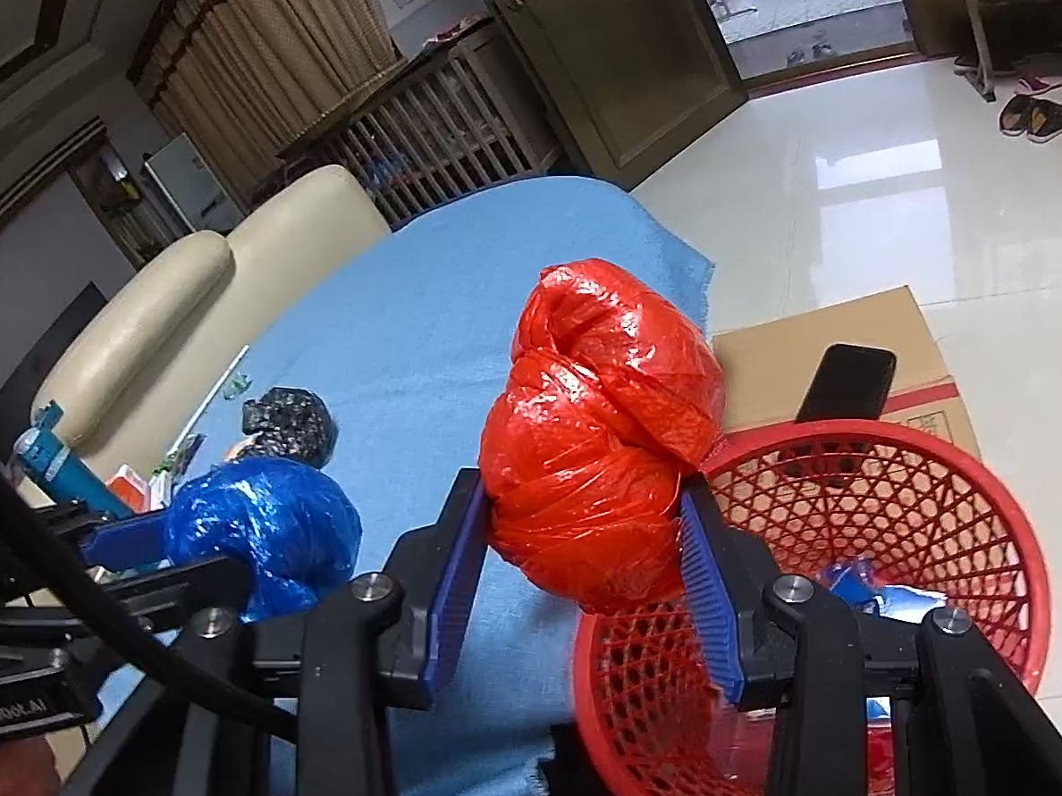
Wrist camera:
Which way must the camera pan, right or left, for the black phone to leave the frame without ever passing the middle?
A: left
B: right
A
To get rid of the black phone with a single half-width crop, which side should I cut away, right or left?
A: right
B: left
A
